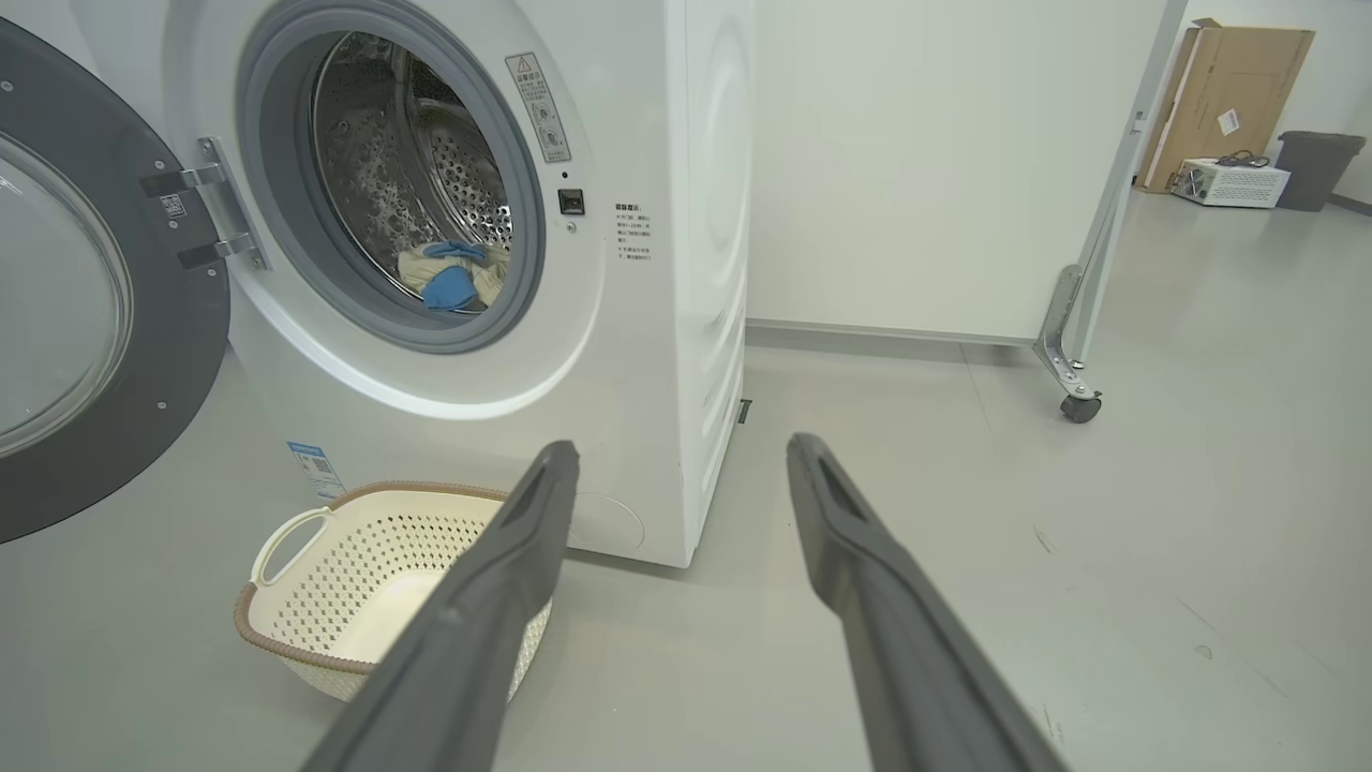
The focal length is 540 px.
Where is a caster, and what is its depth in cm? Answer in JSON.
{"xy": [1078, 409], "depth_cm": 94.4}
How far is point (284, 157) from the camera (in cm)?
53.9
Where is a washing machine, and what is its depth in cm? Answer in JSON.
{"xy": [264, 148], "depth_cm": 51.2}
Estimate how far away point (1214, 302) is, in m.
1.372
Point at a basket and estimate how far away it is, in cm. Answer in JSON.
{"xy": [322, 614], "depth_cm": 61.0}
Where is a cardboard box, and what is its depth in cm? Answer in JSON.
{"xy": [1236, 65], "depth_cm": 205.8}
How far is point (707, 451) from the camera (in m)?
0.695
